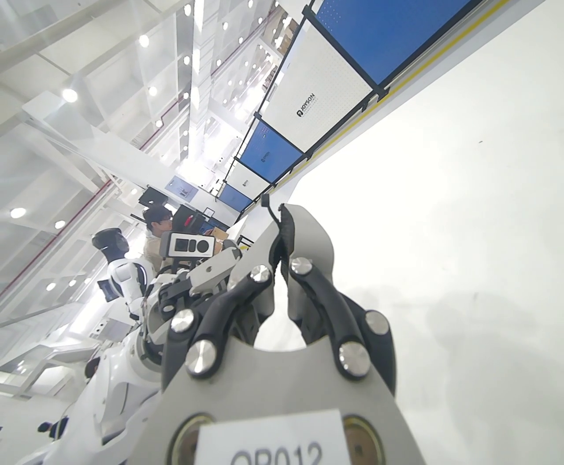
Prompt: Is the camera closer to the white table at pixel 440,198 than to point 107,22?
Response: Yes.

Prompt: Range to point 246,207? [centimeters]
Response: 511.0 cm.

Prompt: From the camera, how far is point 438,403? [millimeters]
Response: 139 mm.

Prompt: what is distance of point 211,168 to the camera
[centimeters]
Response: 616.9 cm.

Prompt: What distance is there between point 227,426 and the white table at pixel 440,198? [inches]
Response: 10.9 in.

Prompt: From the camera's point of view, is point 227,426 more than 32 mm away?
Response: Yes.

